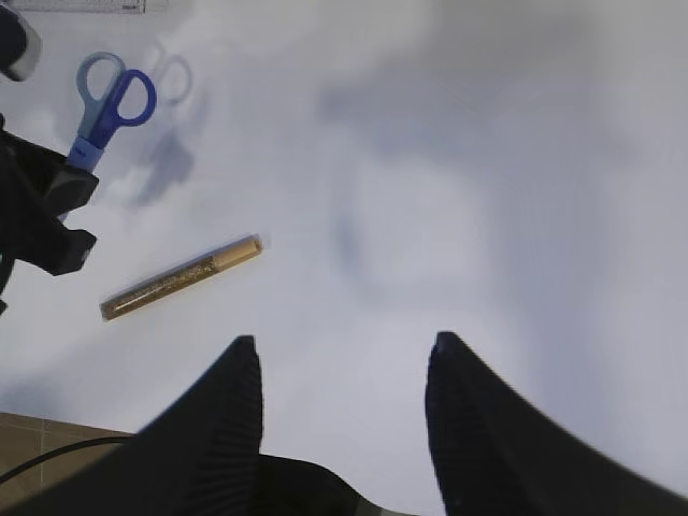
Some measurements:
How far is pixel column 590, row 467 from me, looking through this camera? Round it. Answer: 7 centimetres.
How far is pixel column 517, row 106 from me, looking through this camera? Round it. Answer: 33 centimetres.
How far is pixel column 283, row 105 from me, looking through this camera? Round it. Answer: 36 centimetres.
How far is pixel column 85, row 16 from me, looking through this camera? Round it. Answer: 39 centimetres.
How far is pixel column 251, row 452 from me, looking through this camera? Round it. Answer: 11 centimetres.
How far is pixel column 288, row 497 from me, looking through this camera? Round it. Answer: 38 centimetres.
